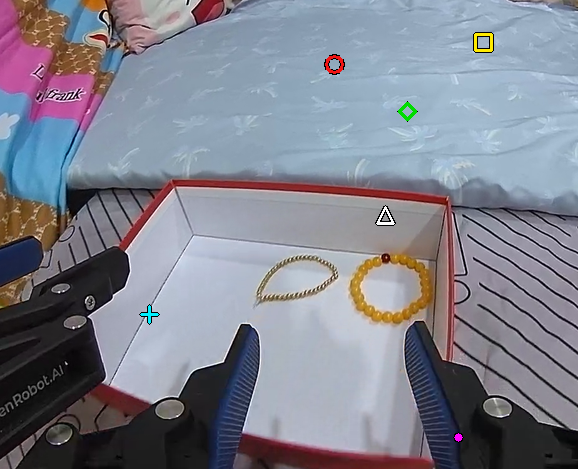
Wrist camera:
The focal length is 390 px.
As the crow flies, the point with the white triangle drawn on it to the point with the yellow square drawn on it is 55 cm.
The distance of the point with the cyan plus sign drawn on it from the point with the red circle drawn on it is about 44 cm.
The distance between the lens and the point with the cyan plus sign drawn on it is 30 cm.
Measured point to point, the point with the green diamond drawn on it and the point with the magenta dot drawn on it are 40 cm apart.
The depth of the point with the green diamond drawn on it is 41 cm.
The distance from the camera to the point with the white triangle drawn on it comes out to 28 cm.
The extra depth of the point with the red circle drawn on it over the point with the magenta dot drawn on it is 47 cm.
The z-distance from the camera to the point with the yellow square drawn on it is 59 cm.
